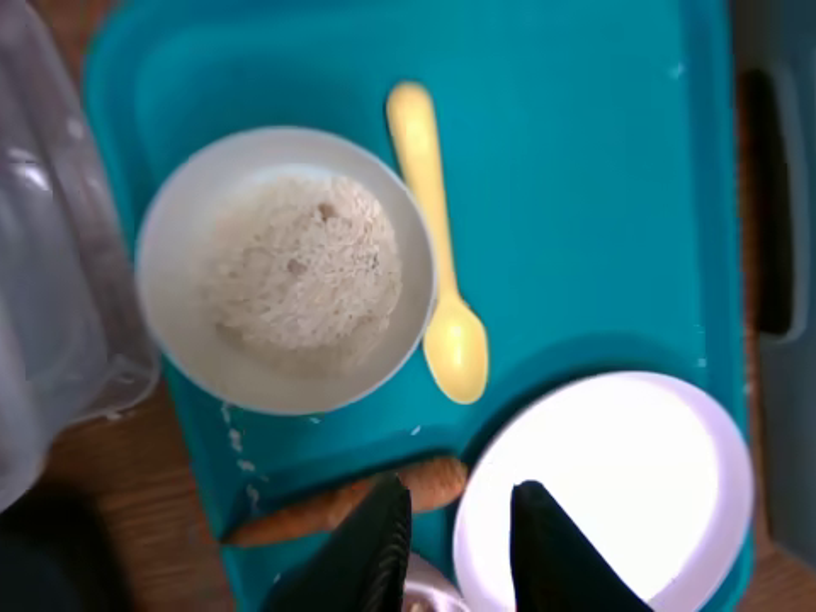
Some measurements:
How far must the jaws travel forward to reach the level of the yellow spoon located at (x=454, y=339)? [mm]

About 178 millimetres along the axis.

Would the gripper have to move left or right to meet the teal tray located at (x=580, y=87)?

I'd say right.

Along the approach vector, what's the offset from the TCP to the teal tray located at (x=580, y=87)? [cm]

That'd be 23.6 centimetres.

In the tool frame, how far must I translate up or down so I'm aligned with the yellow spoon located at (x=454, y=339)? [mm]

Move 68 millimetres down.

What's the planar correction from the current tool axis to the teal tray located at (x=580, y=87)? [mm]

You'd move 62 millimetres right and 49 millimetres up.

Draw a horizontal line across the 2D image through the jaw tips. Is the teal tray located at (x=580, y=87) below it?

No.

